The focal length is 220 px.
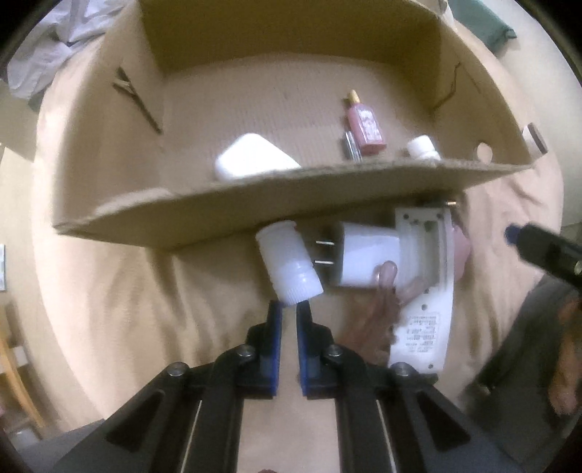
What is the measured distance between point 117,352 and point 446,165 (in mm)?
217

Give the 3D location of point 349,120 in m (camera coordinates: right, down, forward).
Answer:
(0.048, -0.101, 0.154)

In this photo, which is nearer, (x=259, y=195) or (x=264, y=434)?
(x=259, y=195)

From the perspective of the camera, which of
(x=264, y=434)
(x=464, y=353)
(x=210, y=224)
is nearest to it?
(x=210, y=224)

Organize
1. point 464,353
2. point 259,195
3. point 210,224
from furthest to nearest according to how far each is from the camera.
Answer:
point 464,353 > point 210,224 > point 259,195

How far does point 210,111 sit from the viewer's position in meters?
0.146

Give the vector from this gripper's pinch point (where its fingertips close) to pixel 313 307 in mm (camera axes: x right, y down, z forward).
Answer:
(15, 4, 9)

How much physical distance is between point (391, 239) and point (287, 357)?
0.100 m

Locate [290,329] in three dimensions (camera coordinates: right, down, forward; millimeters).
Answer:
(1, 52, 136)

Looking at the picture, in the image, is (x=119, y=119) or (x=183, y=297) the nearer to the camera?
(x=119, y=119)

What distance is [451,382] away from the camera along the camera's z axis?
0.482 feet

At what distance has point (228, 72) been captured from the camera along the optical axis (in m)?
0.151

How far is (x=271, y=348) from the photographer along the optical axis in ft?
0.284

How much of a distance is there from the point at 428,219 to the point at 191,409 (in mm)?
164

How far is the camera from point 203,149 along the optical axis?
143 millimetres

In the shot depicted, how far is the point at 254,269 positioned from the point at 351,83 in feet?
0.628

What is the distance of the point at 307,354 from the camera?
0.083 m

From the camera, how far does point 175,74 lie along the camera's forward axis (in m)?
0.143

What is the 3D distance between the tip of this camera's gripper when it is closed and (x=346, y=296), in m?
0.041

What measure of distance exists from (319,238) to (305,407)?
12.1 centimetres

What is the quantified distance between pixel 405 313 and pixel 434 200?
8.0 cm

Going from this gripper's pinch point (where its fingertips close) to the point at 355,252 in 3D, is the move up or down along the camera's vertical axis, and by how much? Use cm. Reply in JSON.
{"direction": "up", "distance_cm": 3.2}

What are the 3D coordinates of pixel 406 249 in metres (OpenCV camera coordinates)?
(0.074, 0.001, 0.128)

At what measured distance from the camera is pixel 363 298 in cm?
13.9

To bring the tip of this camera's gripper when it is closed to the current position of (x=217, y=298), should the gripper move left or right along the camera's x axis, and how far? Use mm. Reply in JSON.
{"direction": "left", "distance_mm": 44}

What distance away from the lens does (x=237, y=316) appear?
0.435 ft
